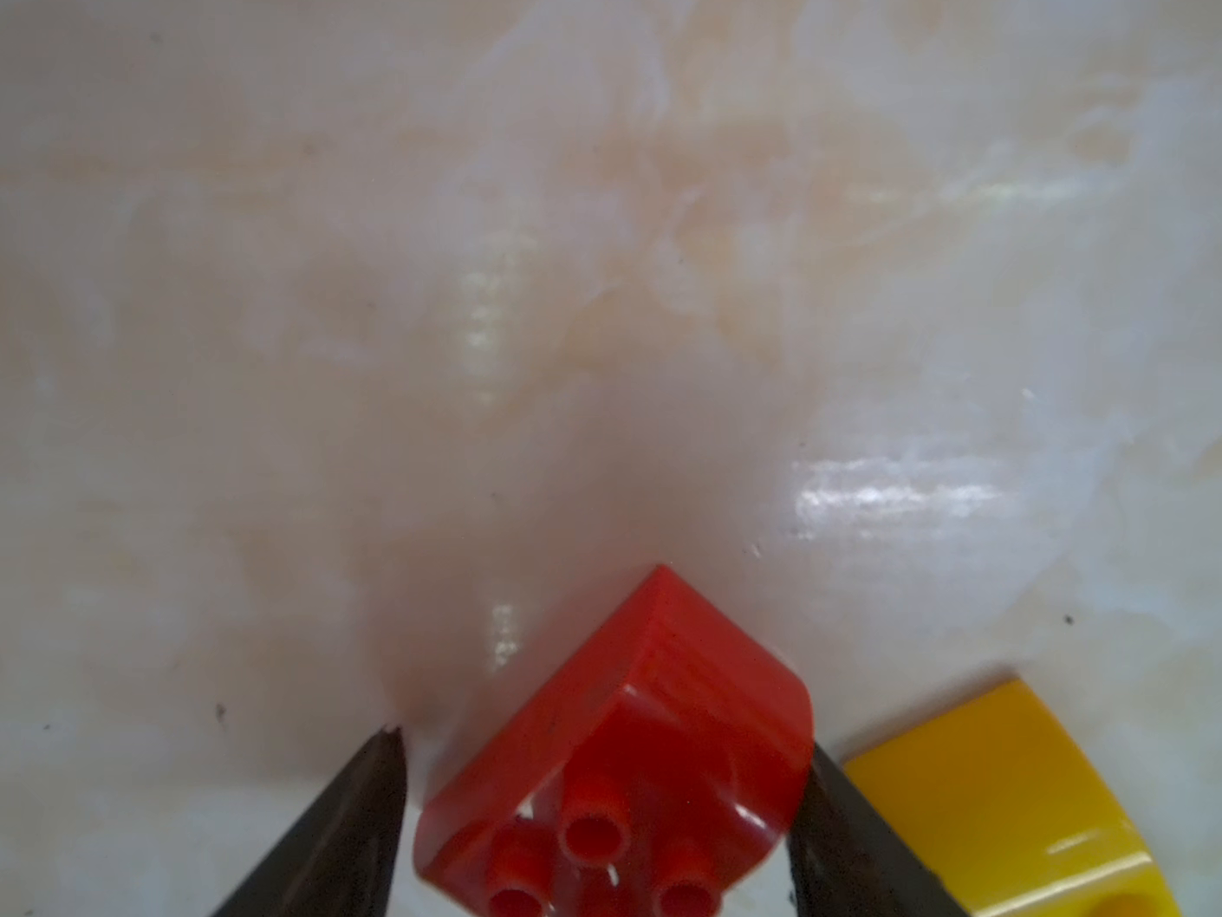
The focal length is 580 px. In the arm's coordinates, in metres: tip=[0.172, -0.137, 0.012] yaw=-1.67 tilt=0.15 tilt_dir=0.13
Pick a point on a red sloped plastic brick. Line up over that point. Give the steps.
Red sloped plastic brick: pixel (594, 834)
Spot straight below the gripper: (586, 765)
Error right in the picture ≈ 0.001 m
Error up in the picture ≈ 0.006 m (as if seen from straight overhead; perspective puts the point's pixel below the landing spot)
Picture right, in the arm's axes = (cos(yaw), sin(yaw)) = (cos(-1.67), sin(-1.67)) = (-0.099, -0.995)
Picture up, in the arm's axes = (-sin(yaw), cos(yaw)) = (0.995, -0.099)
Move = error right × picture right + error up × picture up = 0.001 × (-0.099, -0.995) + 0.006 × (0.995, -0.099) = (0.006, -0.002) m
Target = tip + move = (0.172, -0.137) + (0.006, -0.002) = (0.178, -0.139) m
Distance to move = √(0.006² + (-0.002)²) = 0.006 m
Lined up already (within 0.02 m)? 0.006 < 0.02, so yes
